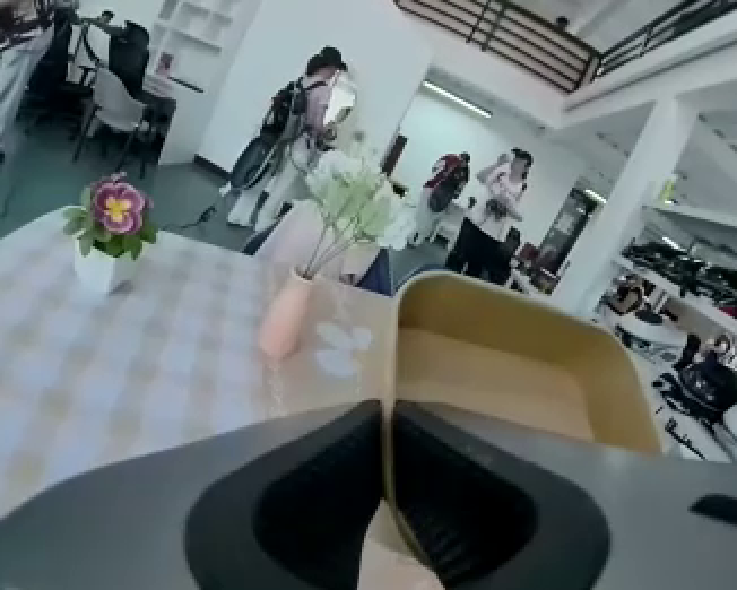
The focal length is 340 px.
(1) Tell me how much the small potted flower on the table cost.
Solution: I can't tell from the photo what the potted flower cost.
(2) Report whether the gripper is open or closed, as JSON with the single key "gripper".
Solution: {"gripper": "closed"}
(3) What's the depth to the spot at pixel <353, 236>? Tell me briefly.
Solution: I'd estimate 1.5 ft.
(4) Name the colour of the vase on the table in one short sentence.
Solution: The vase is a peachy pink.
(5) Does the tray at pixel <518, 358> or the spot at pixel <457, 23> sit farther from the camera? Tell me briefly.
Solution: The spot at pixel <457, 23> is further.
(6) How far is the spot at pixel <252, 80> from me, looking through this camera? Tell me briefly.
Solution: Somewhere near 9.6 ft.
